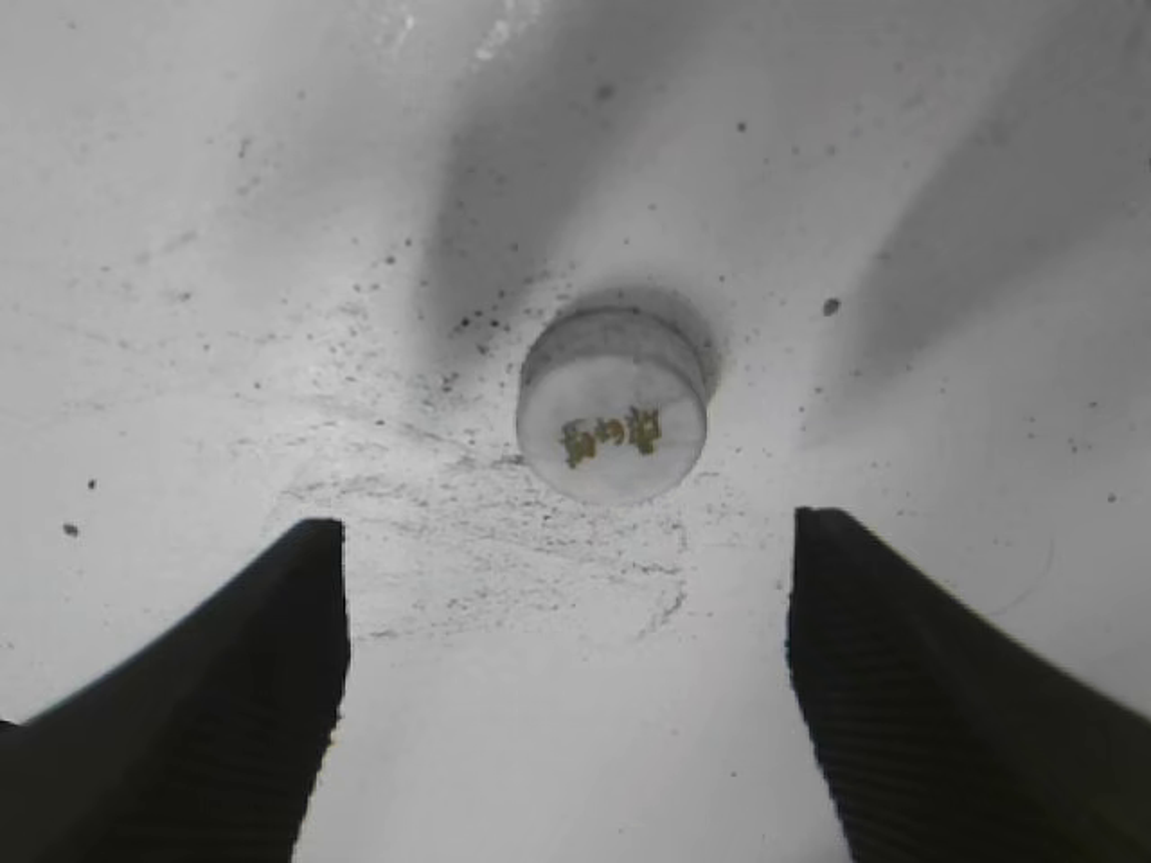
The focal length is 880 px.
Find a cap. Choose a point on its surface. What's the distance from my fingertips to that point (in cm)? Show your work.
Where the fingertips would meet: pixel (571, 583), depth ~ 12.1 cm
Cap: pixel (612, 403), depth ~ 12.7 cm
Ahead = object depth - fingertip depth = 12.7 - 12.1 = 0.6 cm
Right of the fingertips ~ 0.6 cm
Down from the fingertips ~ -2.5 cm
Total distance = sqrt(ahead**2 + right**2 + down**2) = sqrt(0.6**2 + 0.6**2 + (-2.5)**2) = 2.6 cm
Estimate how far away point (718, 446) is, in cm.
14.4
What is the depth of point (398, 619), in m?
0.171
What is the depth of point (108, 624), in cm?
17.8
